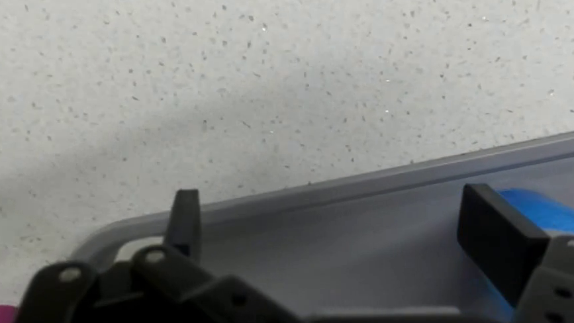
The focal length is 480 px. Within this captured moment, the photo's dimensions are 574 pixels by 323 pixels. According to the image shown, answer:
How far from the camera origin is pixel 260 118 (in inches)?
11.30

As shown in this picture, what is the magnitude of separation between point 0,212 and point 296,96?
0.200 meters

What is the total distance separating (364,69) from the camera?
0.929 feet

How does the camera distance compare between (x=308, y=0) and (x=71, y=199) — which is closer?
(x=308, y=0)

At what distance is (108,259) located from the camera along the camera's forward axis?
0.303m

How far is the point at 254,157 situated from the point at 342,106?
0.199 feet

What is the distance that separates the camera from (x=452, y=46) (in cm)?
28.3

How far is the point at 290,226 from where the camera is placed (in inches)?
12.20

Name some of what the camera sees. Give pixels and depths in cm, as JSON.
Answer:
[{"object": "speckled counter", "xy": [241, 38], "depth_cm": 27.0}]

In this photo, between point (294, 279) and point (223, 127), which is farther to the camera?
point (294, 279)

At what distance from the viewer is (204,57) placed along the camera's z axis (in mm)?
272

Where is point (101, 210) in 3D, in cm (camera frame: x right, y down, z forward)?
(-11.8, 3.1, 29.7)

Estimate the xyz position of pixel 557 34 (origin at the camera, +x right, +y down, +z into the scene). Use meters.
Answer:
(0.151, -0.072, 0.287)

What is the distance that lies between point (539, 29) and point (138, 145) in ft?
0.786

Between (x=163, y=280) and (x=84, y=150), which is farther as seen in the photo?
(x=84, y=150)

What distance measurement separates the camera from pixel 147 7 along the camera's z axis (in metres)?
0.259

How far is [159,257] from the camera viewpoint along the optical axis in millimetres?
111

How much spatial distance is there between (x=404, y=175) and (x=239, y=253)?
11.4 centimetres
